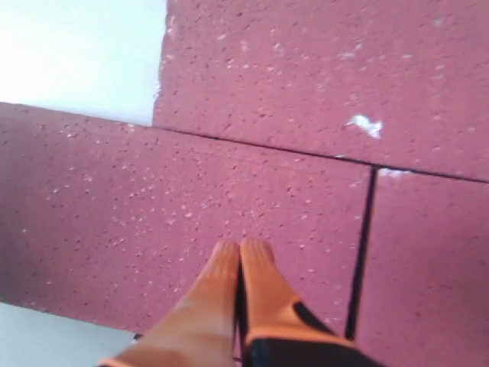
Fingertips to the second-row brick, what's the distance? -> 0.095 m
